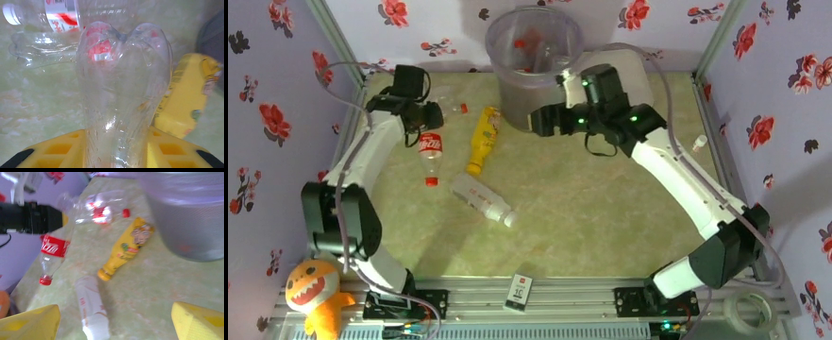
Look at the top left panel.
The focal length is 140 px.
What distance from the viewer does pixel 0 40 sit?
25.9 cm

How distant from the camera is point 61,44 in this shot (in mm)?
270

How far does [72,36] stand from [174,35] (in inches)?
8.52

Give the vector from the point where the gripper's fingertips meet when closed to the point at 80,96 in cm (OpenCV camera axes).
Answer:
(-6.1, -0.7, 16.6)

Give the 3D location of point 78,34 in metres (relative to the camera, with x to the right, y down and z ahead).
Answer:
(-0.068, -0.099, 0.276)

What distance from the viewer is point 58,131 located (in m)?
0.25

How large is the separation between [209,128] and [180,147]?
0.28 meters

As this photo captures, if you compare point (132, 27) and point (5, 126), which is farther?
point (132, 27)

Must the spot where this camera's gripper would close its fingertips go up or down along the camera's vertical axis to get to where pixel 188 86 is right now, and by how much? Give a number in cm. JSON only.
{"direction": "up", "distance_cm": 2.5}

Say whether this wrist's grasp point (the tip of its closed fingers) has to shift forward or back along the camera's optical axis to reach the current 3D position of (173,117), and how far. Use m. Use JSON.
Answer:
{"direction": "forward", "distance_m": 0.118}

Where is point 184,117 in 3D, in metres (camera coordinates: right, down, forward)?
(0.111, 0.052, 0.209)

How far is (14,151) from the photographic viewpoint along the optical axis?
0.780 feet

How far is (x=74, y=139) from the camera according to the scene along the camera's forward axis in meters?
0.07

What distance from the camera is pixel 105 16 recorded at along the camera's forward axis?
28.7 centimetres

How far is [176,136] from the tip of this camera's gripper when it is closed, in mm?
167

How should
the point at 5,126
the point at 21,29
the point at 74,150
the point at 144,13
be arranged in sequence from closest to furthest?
the point at 74,150 → the point at 5,126 → the point at 21,29 → the point at 144,13

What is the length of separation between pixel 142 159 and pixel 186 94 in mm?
170

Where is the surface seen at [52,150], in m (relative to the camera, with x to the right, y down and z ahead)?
(-0.030, 0.033, 0.068)

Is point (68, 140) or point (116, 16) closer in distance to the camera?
point (68, 140)

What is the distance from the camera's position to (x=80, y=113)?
257 mm

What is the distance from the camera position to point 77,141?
7.1cm

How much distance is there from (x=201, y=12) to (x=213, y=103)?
0.678 ft

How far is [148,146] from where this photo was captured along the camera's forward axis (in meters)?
0.07

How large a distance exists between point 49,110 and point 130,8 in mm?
265

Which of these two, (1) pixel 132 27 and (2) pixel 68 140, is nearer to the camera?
(2) pixel 68 140

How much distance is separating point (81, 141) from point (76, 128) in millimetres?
195

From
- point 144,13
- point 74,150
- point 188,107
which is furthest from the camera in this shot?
point 144,13
